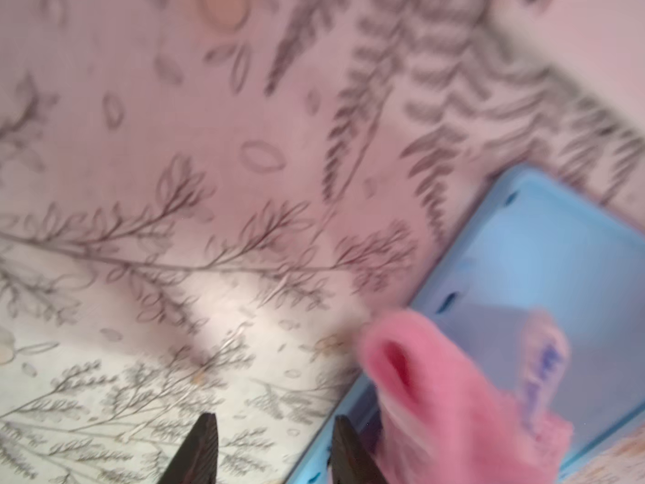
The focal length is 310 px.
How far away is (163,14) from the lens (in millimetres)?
51

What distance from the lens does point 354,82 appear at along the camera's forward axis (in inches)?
2.68

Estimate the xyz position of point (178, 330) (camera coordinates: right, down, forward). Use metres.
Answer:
(-0.042, 0.024, 0.084)

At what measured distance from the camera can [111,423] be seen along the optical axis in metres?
0.093

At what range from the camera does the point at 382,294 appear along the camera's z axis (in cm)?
10.5

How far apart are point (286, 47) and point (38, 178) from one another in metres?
0.055

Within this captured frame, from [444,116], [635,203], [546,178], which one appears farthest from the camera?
[635,203]

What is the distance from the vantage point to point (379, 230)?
0.091m

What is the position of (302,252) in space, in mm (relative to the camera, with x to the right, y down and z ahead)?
(-6, 3, 86)

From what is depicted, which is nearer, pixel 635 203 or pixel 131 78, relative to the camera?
pixel 131 78

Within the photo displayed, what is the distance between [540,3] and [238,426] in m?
0.145

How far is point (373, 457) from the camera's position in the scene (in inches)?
5.46

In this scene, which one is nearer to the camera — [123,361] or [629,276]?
[123,361]

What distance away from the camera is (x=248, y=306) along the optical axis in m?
0.088

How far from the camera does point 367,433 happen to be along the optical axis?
0.140 metres

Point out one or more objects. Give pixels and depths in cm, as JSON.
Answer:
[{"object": "floral table", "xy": [91, 204], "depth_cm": 6.0}]

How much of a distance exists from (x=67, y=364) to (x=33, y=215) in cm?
4.3

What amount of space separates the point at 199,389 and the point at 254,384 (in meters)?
0.019
